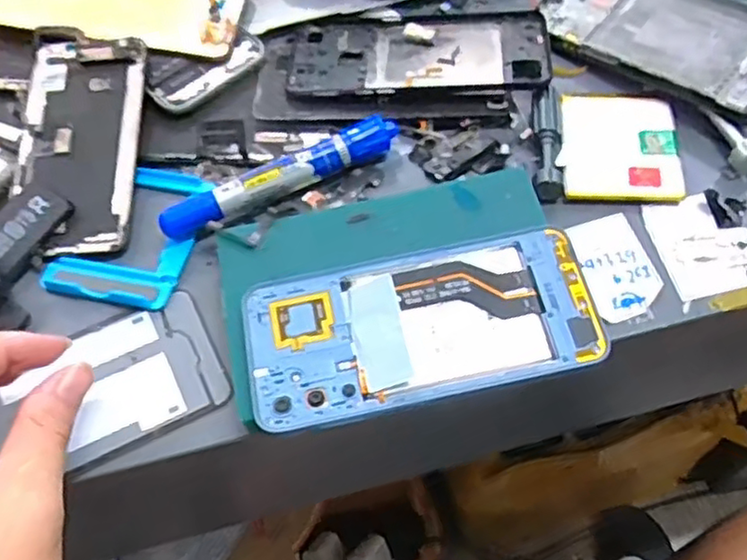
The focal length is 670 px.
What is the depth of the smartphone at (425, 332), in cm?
30.5
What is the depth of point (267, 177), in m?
0.354
